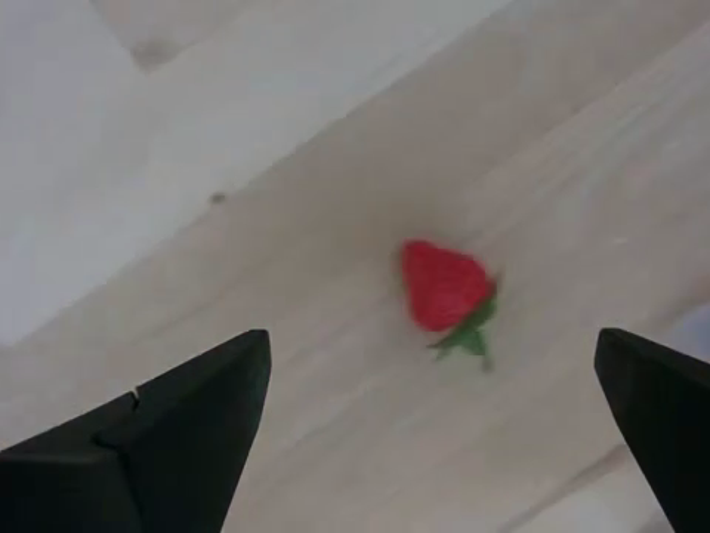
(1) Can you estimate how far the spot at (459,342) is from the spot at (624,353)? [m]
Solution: Roughly 0.105 meters.
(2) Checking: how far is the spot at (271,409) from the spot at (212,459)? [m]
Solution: Roughly 0.115 meters.
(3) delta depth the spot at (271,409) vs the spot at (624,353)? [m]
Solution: Roughly 0.103 meters.
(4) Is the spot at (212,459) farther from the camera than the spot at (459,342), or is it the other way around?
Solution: The spot at (459,342).
